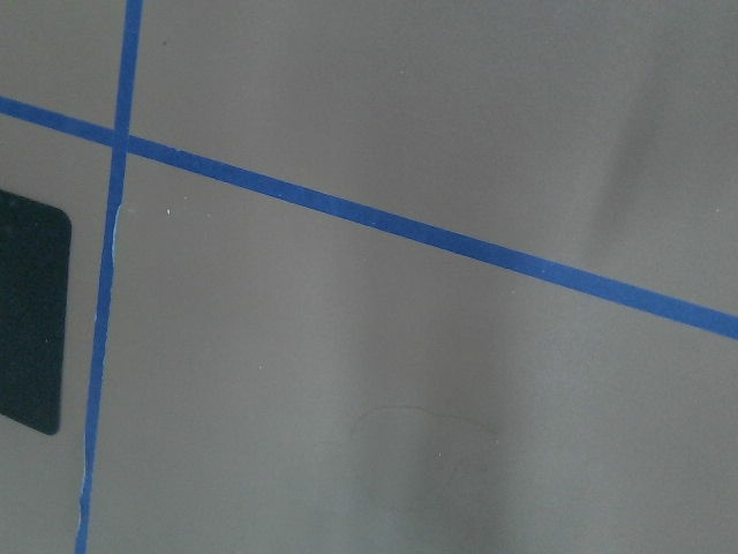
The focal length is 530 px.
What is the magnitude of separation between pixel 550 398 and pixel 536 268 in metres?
0.068

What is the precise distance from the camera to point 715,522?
0.261 meters

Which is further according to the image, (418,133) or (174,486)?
(174,486)

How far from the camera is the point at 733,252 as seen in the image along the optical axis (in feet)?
0.754

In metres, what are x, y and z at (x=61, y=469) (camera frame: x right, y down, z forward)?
(-0.221, 0.140, 0.381)

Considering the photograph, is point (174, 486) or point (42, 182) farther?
point (174, 486)

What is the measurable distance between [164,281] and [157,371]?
0.061 m

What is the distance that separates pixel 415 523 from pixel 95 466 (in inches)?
8.96

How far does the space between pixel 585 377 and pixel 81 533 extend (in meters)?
0.373

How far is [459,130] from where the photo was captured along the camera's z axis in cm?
24.9

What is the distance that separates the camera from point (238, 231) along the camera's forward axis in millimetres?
294

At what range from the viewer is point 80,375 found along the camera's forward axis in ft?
1.162

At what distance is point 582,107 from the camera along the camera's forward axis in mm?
233

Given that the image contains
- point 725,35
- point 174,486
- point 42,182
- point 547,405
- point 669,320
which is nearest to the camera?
point 725,35

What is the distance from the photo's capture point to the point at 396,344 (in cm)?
28.5

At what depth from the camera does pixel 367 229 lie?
27.4cm

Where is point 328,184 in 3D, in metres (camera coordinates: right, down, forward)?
(-0.021, -0.047, 0.274)

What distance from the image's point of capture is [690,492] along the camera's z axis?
26.1 cm

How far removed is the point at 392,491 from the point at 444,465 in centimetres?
3.7

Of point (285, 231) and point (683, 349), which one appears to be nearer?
point (683, 349)

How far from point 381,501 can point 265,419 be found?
84 millimetres

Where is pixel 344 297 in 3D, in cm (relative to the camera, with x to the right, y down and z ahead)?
(-1.3, 1.2, 28.6)

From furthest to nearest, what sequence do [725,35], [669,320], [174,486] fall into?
1. [174,486]
2. [669,320]
3. [725,35]
